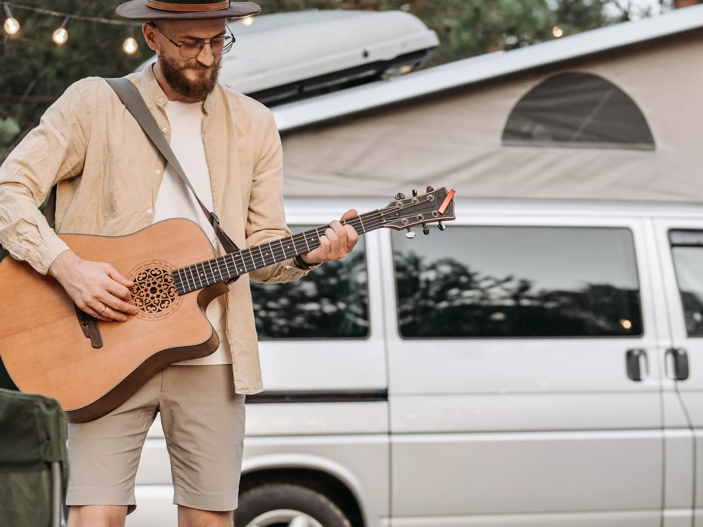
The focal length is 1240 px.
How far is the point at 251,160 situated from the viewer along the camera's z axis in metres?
3.40

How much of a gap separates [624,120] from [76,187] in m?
3.19

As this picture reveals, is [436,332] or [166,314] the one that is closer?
[166,314]

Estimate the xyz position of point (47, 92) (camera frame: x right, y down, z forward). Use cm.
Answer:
(-227, -129, 959)

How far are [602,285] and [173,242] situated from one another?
264 centimetres

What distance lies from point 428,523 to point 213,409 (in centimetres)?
213

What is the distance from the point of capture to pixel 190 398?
10.5ft

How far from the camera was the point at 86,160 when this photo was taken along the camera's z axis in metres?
3.27

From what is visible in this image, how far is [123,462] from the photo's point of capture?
123 inches

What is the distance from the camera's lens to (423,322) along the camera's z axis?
5.23 meters

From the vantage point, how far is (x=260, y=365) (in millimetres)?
3874

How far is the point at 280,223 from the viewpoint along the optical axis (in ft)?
11.4

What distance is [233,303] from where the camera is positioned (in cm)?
331

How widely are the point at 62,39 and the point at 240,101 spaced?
10.2ft

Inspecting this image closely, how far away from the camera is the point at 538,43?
616 cm

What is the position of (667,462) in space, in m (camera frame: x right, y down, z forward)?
(1.36, 0.86, 5.24)

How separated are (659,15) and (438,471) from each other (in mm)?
2400

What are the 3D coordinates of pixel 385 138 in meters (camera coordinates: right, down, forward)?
(0.15, -0.56, 5.54)

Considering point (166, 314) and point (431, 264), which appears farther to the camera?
point (431, 264)

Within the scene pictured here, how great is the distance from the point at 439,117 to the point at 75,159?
2.61m
